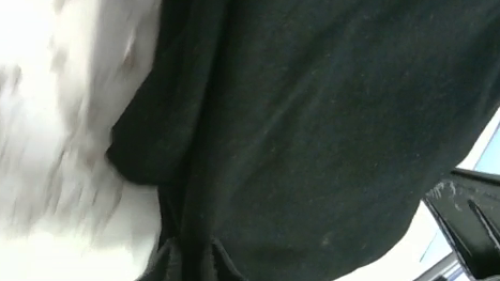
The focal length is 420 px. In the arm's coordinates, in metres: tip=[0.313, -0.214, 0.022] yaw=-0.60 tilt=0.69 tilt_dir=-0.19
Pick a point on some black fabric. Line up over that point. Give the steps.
Black fabric: at (331, 71)
Where the gripper would land: (190, 247)
Error right in the image ≈ 0.073 m
Error up in the image ≈ 0.046 m
Image right, in the arm's axes = (cos(yaw), sin(yaw)) = (cos(-0.60), sin(-0.60)) = (0.825, -0.565)
Image up, in the arm's axes = (-sin(yaw), cos(yaw)) = (0.565, 0.825)
Move = error right × image right + error up × image up = 0.073 × (0.825, -0.565) + 0.046 × (0.565, 0.825) = (0.086, -0.003) m
Goal = tip + move = (0.313, -0.214) + (0.086, -0.003) = (0.399, -0.217) m
Length of the move = √(0.086² + (-0.003)²) = 0.086 m
Lined up already (within 0.02 m)? 0.086 ≥ 0.02, so no
